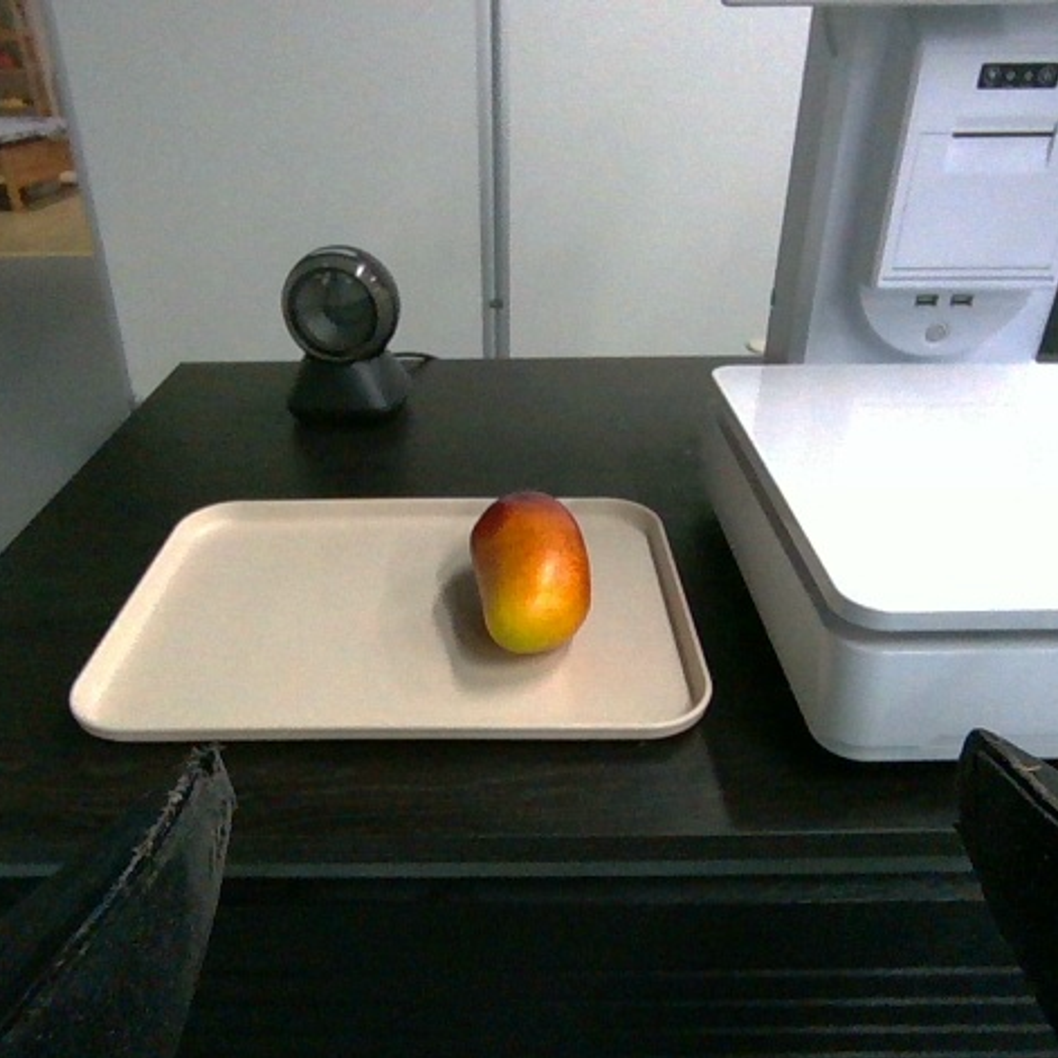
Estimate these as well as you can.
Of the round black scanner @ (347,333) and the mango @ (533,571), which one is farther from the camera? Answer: The round black scanner is the farther one.
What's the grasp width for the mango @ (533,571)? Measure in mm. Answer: That'd be about 57 mm.
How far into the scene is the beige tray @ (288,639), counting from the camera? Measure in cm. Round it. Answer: Close to 48 cm.
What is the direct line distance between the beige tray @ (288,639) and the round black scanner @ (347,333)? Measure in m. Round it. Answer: They're about 0.33 m apart.
